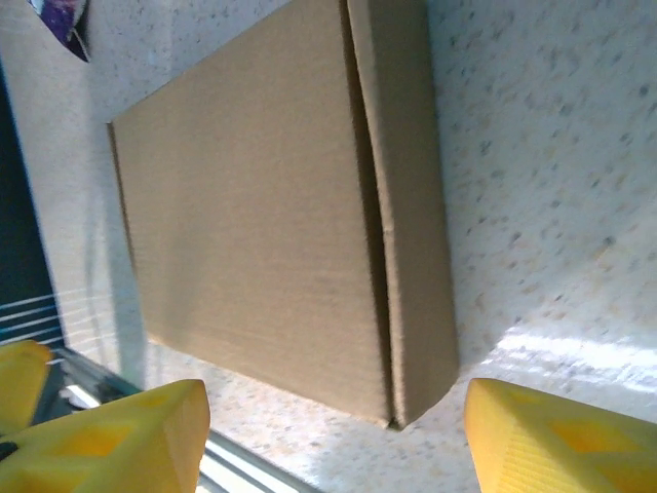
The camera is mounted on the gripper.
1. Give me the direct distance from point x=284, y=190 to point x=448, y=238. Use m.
About 0.06 meters
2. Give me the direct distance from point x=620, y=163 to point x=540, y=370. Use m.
About 0.07 meters
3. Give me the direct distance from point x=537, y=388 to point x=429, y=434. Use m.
About 0.06 meters
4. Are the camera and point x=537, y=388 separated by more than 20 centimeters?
No
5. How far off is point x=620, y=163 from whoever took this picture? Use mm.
About 110 millimeters
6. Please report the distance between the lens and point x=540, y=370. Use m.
About 0.13 meters
